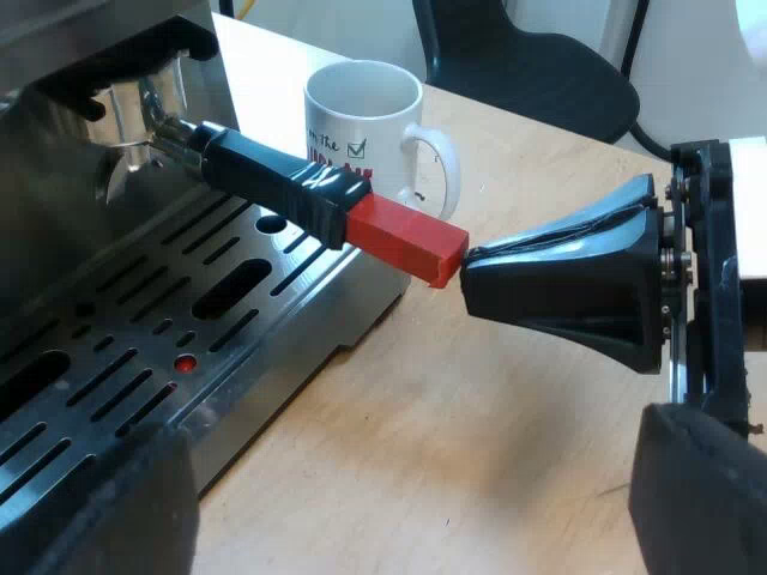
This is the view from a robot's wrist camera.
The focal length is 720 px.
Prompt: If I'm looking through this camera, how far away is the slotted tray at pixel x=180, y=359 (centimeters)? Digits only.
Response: 36.2

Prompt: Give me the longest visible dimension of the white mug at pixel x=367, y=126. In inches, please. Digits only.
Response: 4.6

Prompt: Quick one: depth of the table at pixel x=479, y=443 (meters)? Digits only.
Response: 0.401

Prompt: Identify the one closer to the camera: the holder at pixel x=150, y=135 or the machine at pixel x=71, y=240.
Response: holder

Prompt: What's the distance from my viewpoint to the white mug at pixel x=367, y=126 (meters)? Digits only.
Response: 0.466

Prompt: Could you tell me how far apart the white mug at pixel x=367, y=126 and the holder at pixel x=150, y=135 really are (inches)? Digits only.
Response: 6.9

